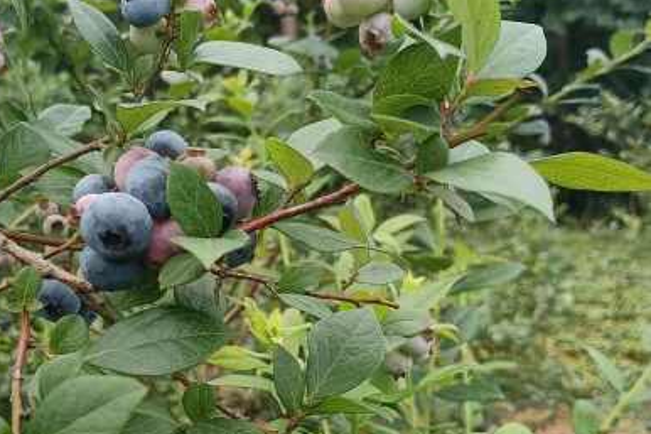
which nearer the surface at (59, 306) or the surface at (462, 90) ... The surface at (462, 90)
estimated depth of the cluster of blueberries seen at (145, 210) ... 28.6 cm
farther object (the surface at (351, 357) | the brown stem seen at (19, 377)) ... The surface at (351, 357)
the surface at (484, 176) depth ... 26.7 cm
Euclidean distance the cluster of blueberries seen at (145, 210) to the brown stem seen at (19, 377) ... 4.9 cm
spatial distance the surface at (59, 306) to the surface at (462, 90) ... 12.7 cm
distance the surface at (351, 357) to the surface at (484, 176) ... 6.3 cm
